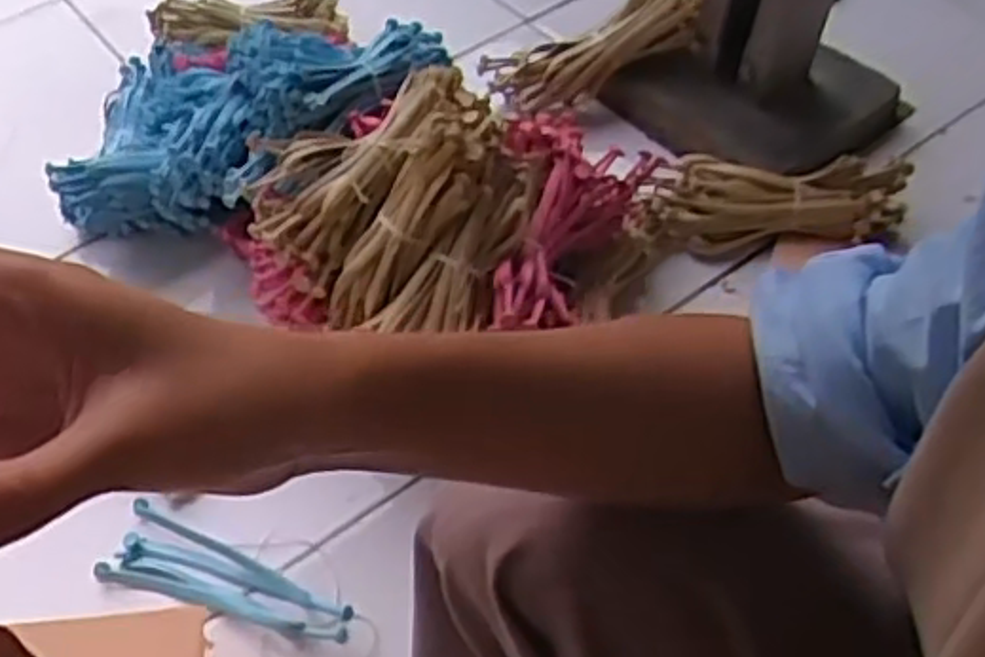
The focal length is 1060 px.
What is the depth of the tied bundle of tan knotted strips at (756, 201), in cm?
95.6
